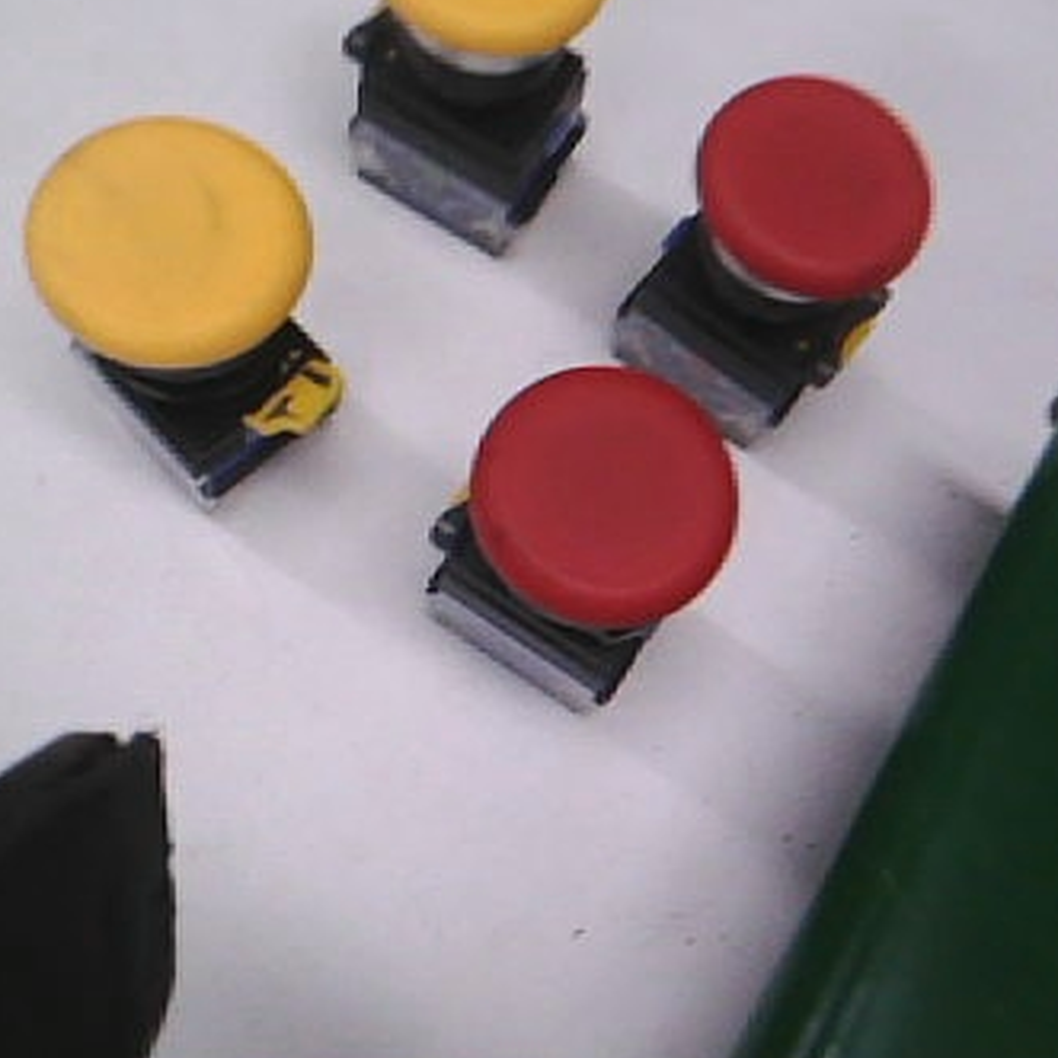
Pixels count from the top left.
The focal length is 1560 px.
Width of the red button located at [602, 481] please.
Answer: 1.4 inches or so.
Compared to 2 inches, is the yellow button located at [167, 225] wider? True or false?
Answer: False
